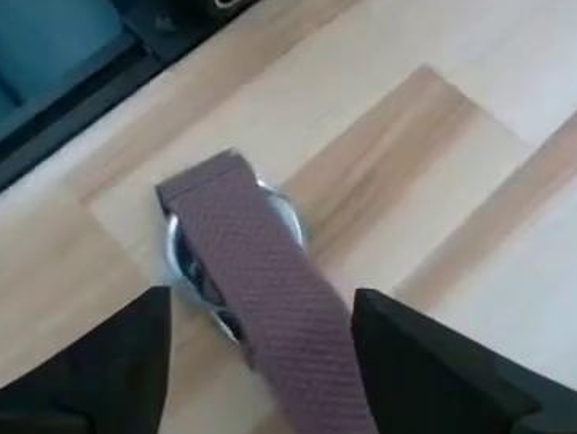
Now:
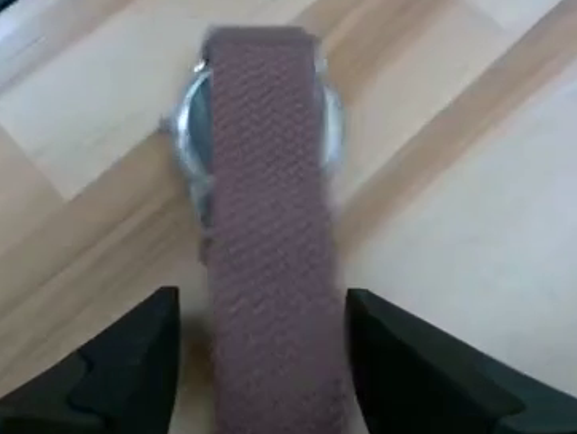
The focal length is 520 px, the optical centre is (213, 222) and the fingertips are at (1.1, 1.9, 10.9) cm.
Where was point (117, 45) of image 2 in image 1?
[196, 152]
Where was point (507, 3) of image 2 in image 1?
[526, 116]
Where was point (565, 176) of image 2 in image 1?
out of view
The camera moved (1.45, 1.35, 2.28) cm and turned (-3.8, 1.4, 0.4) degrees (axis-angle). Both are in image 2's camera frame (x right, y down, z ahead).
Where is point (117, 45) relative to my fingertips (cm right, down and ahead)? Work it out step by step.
Same point in image 1: (196, 152)
Lens distortion: small
With the camera's turn undone = (196, 152) rotated by (3.8, -1.4, -0.4) degrees = (182, 117)
Shift in y = 117 - 45 = 72 px
Pixels from centre = 117 - 222 = -105 px
Depth = (focal length * move down - pixels from centre * move ahead) / shift = (520 * 1.35 - (-105) * 2.28) / 72 = (702 - (-239.4)) / 72 = 941.4 / 72 = 13.1 cm
Right of the camera = (x - centre x) * depth / focal length = (117 - 213) * 13.1 / 520 = -2.4 cm
Down from the camera = (y - centre y) * depth / focal length = (45 - 222) * 13.1 / 520 = -4.5 cm
From the fingertips = (right, down, depth) - fingertips = (-2.4, -4.5, 13.1) - (1.1, 1.9, 10.9) = (-3.5, -6.4, 2.2) cm
Between the fingers? no
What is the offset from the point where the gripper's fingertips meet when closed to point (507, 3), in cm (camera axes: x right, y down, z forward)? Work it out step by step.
Same point in image 1: (526, 116)
Lens distortion: small
With the camera's turn undone = (526, 116) rotated by (3.8, -1.4, -0.4) degrees = (513, 79)
Shift in y = 79 - 3 = 76 px
Pixels from centre = 79 - 222 = -143 px
Depth = (focal length * move down - pixels from centre * move ahead) / shift = (520 * 1.35 - (-143) * 2.28) / 76 = (702 - (-326.04)) / 76 = 1028.04 / 76 = 13.5 cm
Right of the camera = (x - centre x) * depth / focal length = (507 - 213) * 13.5 / 520 = 7.6 cm
Down from the camera = (y - centre y) * depth / focal length = (3 - 222) * 13.5 / 520 = -5.7 cm
From the fingertips = (right, down, depth) - fingertips = (7.6, -5.7, 13.5) - (1.1, 1.9, 10.9) = (6.5, -7.6, 2.6) cm
Between the fingers? no
